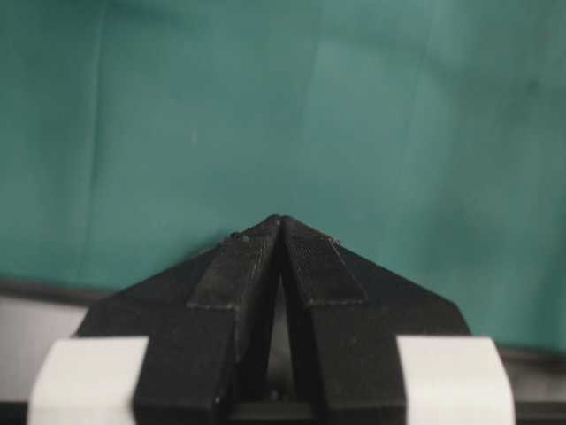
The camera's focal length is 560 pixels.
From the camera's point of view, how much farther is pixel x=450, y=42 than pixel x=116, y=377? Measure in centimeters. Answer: Around 36.4cm
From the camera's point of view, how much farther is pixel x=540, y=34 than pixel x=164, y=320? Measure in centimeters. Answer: Around 34.5cm
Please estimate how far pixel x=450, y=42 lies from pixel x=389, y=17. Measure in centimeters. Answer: Around 5.2cm
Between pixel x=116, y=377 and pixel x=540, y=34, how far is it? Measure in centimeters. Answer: Around 45.9cm
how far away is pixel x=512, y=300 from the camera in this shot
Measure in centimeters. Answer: Around 47.9cm
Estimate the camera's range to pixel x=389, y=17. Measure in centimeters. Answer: Around 43.2cm
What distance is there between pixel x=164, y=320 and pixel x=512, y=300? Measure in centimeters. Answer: Around 45.0cm
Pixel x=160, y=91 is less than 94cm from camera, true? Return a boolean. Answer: True
